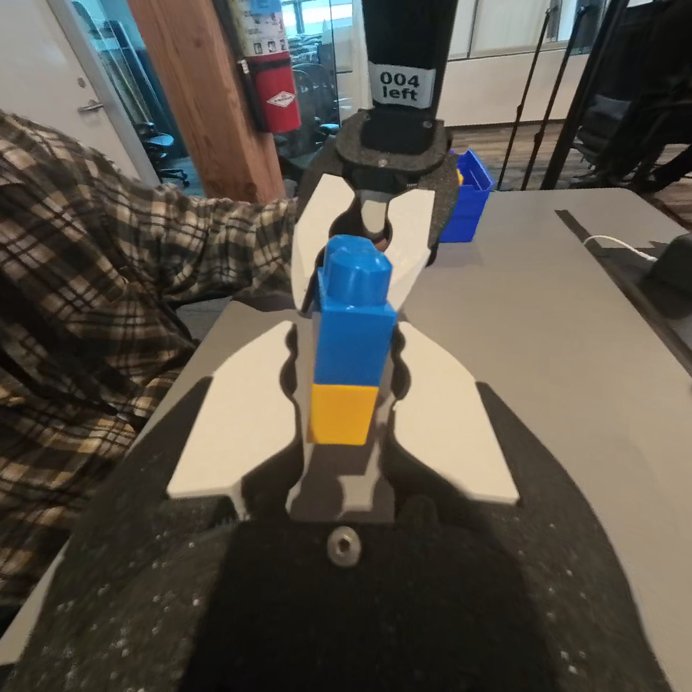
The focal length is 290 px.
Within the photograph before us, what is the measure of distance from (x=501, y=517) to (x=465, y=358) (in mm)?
314

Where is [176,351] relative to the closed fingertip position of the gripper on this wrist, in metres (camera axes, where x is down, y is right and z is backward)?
(0.017, -0.259, -0.299)

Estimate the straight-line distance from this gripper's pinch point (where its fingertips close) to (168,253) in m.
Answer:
0.37

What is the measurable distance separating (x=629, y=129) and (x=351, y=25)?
136.22 inches

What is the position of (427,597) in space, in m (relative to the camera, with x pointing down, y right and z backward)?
(0.038, 0.012, -0.044)

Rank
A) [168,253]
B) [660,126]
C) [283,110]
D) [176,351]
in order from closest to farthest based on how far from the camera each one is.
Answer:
[168,253] → [176,351] → [283,110] → [660,126]

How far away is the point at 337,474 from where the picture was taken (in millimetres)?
268

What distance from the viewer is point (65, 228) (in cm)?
30.8

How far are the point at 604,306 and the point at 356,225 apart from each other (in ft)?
1.26

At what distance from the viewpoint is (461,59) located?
3800mm

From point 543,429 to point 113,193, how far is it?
0.55 m

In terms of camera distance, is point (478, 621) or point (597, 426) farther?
point (597, 426)

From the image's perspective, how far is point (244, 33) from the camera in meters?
0.59

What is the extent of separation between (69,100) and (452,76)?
4.33m

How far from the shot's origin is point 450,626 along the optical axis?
41mm

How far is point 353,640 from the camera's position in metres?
0.04

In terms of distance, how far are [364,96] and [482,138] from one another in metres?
1.63

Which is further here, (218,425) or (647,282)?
(647,282)

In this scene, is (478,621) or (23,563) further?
(23,563)

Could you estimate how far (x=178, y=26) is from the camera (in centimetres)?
58.0

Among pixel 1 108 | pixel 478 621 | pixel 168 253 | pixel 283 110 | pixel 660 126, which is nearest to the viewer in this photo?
pixel 478 621

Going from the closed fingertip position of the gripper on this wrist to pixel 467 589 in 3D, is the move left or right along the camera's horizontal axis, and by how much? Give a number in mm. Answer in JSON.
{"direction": "right", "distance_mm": 19}

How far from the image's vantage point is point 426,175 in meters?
0.18

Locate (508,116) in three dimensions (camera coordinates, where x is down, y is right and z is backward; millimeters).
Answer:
(-3218, 2282, -4080)

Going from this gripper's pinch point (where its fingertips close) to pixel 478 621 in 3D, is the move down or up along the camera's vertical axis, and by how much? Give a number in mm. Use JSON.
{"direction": "down", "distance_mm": 49}

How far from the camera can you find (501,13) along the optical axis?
3481 mm

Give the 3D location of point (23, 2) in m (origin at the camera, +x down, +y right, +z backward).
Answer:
(-1.581, -1.486, -1.337)
